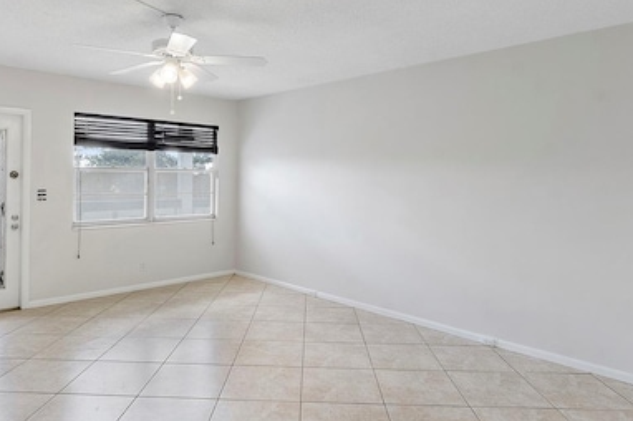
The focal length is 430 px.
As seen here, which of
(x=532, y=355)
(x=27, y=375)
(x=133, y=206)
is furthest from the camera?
(x=133, y=206)

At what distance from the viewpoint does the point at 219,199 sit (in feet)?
19.7

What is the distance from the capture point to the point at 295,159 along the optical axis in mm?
5346

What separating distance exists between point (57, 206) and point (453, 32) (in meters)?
4.33

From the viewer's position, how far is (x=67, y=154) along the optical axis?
4660mm

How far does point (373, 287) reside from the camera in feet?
15.4

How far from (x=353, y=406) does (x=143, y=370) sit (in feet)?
5.07

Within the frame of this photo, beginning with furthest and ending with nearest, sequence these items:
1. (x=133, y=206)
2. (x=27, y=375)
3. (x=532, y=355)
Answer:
(x=133, y=206), (x=532, y=355), (x=27, y=375)

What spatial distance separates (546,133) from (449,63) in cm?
106

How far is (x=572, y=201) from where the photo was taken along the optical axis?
11.2ft

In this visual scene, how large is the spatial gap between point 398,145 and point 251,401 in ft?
8.95

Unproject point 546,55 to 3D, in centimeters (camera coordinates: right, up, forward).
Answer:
(181, 124, 344)

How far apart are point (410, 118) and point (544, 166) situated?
1.30m

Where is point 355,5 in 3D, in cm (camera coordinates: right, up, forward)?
(25, 134, 274)

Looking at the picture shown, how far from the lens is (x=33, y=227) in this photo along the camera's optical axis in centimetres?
450

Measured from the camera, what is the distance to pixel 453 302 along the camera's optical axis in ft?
13.5

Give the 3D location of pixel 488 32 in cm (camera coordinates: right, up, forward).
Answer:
(130, 137, 327)

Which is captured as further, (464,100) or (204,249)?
(204,249)

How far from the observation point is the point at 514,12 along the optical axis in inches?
114

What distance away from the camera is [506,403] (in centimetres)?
294

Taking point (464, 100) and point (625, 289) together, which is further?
point (464, 100)

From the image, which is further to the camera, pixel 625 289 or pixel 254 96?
pixel 254 96

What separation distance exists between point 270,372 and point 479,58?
10.2ft
